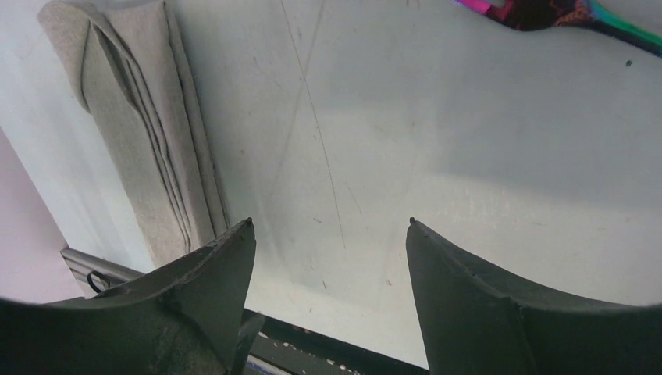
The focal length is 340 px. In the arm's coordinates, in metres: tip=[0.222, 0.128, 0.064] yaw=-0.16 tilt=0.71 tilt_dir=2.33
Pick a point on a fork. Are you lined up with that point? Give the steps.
Fork: pixel (522, 15)
Going straight down, the gripper lands at: (386, 179)
Offset right in the picture ≈ 0.051 m
Offset up in the picture ≈ 0.083 m
Picture right, in the arm's axes = (cos(yaw), sin(yaw)) = (cos(-0.16), sin(-0.16)) = (0.987, -0.159)
Picture up, in the arm's axes = (-sin(yaw), cos(yaw)) = (0.159, 0.987)
Move = offset right × picture right + offset up × picture up = 0.051 × (0.987, -0.159) + 0.083 × (0.159, 0.987) = (0.064, 0.074) m
Target = tip + move = (0.222, 0.128) + (0.064, 0.074) = (0.286, 0.202) m
Distance to move = √(0.064² + 0.074²) = 0.098 m
Lined up (within 0.02 m)? 0.098 ≥ 0.02, so no
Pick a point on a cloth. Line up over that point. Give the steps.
Cloth: pixel (118, 47)
Going straight down, the gripper lands at: (386, 179)
Offset right in the picture ≈ -0.217 m
Offset up in the picture ≈ 0.061 m
Picture right, in the arm's axes = (cos(yaw), sin(yaw)) = (cos(-0.16), sin(-0.16)) = (0.987, -0.159)
Picture up, in the arm's axes = (-sin(yaw), cos(yaw)) = (0.159, 0.987)
Move = offset right × picture right + offset up × picture up = -0.217 × (0.987, -0.159) + 0.061 × (0.159, 0.987) = (-0.204, 0.095) m
Target = tip + move = (0.222, 0.128) + (-0.204, 0.095) = (0.018, 0.223) m
Distance to move = √((-0.204)² + 0.095²) = 0.225 m
Lined up before moving (within 0.02 m)? 0.225 ≥ 0.02, so no
